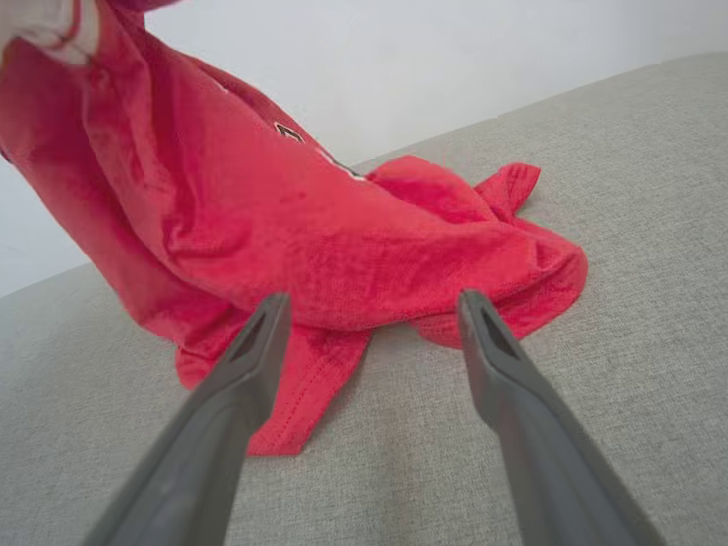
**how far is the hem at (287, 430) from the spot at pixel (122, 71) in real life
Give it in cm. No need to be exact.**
17 centimeters

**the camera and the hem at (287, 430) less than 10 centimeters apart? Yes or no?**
no

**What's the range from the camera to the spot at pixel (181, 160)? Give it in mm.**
196 millimeters

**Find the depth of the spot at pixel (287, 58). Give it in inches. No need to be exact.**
23 inches

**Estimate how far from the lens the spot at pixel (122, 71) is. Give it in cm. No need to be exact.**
18 centimeters

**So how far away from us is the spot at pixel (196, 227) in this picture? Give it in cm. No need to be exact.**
20 centimeters

